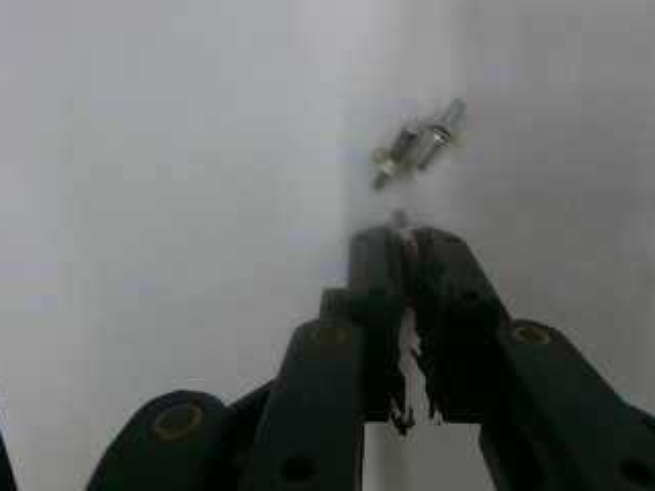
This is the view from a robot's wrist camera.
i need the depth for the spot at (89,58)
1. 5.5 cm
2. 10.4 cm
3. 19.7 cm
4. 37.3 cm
2
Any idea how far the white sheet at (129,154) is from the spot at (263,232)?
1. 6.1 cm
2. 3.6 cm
2
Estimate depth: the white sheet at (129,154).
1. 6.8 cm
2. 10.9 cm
2
